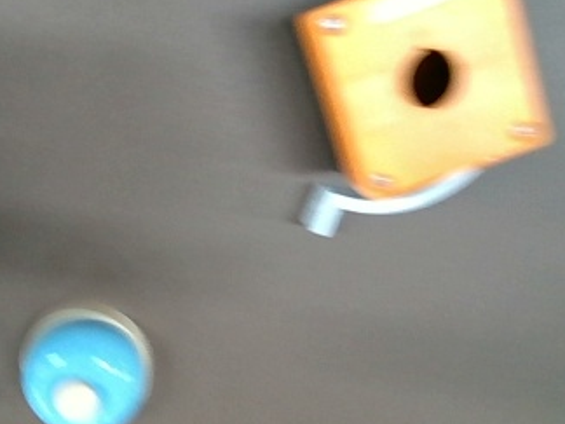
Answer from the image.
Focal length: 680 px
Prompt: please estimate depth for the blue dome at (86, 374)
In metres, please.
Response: About 0.297 metres.

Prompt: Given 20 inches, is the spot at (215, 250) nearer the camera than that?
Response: Yes.

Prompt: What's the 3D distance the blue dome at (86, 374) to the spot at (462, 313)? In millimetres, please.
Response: About 191 millimetres.

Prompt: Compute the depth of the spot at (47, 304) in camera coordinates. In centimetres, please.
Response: About 32.5 centimetres.

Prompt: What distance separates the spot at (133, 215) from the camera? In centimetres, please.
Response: About 32.1 centimetres.

